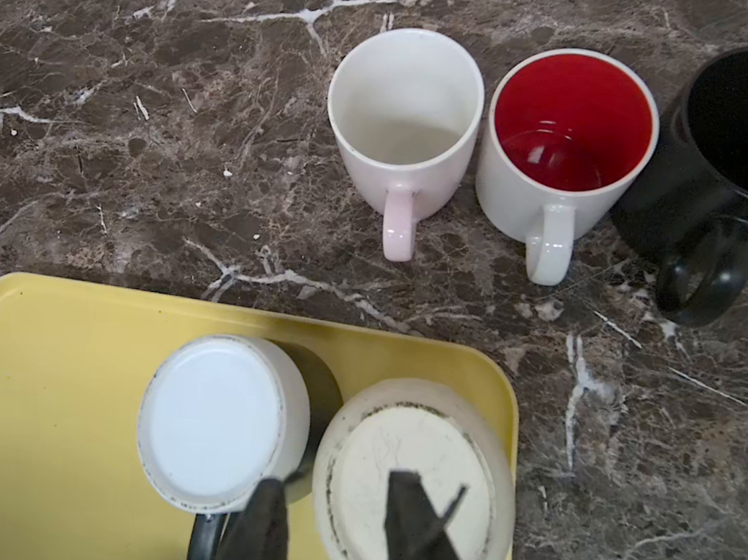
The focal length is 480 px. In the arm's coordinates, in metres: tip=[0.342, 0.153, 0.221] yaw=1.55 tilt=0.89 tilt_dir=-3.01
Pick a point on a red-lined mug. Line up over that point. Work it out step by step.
Red-lined mug: pixel (570, 137)
Spot straight below the gripper: (394, 466)
Gap right in the picture ≈ 0.126 m
Gap up in the picture ≈ 0.186 m
Picture right, in the arm's axes = (cos(yaw), sin(yaw)) = (cos(1.55), sin(1.55)) = (0.021, 1.000)
Picture up, in the arm's axes = (-sin(yaw), cos(yaw)) = (-1.000, 0.021)
Move = gap right × picture right + gap up × picture up = 0.126 × (0.021, 1.000) + 0.186 × (-1.000, 0.021) = (-0.183, 0.130) m
New position = tip + move = (0.342, 0.153) + (-0.183, 0.130) = (0.159, 0.283) m
Length of the move = √((-0.183)² + 0.130²) = 0.224 m
Lined up to begin with (within 0.02 m)? 0.224 ≥ 0.02, so no
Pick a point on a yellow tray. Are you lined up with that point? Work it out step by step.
Yellow tray: pixel (28, 551)
Spot straight below the gripper: (394, 466)
Gap right in the picture ≈ -0.228 m
Gap up in the picture ≈ -0.046 m
Picture right, in the arm's axes = (cos(yaw), sin(yaw)) = (cos(1.55), sin(1.55)) = (0.021, 1.000)
Picture up, in the arm's axes = (-sin(yaw), cos(yaw)) = (-1.000, 0.021)
Move = gap right × picture right + gap up × picture up = -0.228 × (0.021, 1.000) + (-0.046) × (-1.000, 0.021) = (0.041, -0.229) m
New position = tip + move = (0.342, 0.153) + (0.041, -0.229) = (0.383, -0.076) m
Length of the move = √(0.041² + (-0.229)²) = 0.233 m
Lined up (within 0.02 m)? 0.233 ≥ 0.02, so no
